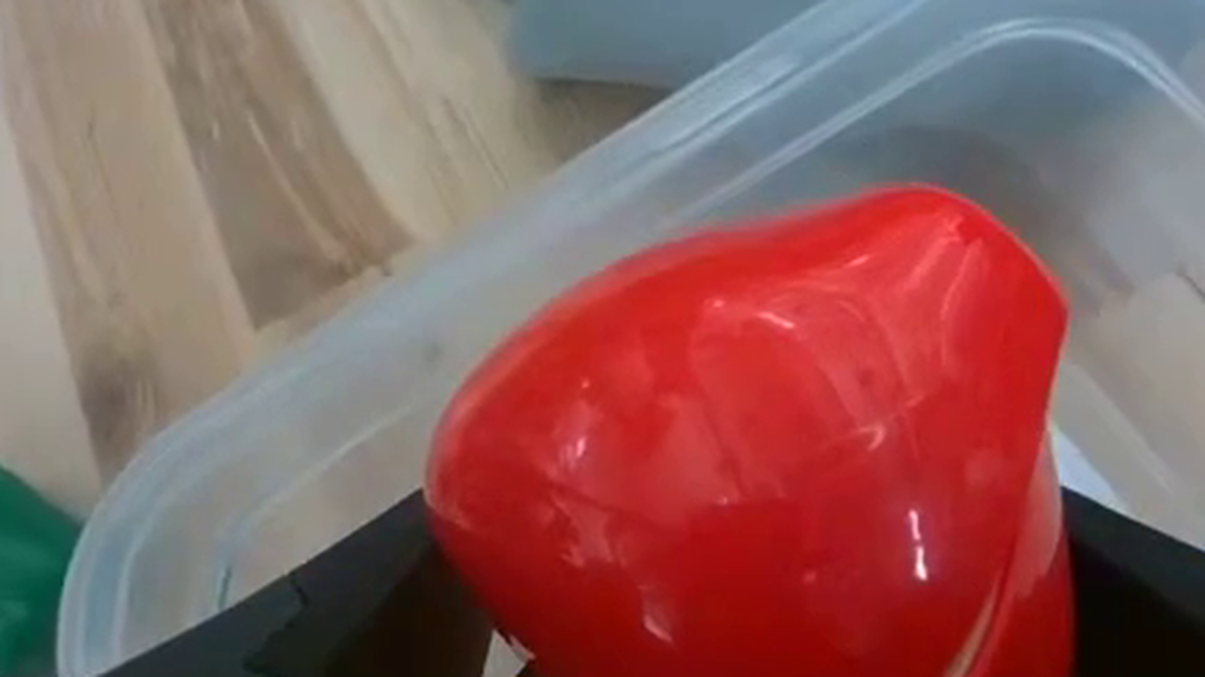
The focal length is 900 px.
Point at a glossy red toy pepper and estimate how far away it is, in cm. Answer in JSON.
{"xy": [744, 512], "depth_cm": 6.5}
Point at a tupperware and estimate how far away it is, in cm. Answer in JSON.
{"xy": [1084, 67], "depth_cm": 12.4}
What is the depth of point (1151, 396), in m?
0.160
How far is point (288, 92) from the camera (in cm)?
21.9
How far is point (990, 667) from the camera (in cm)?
6.7
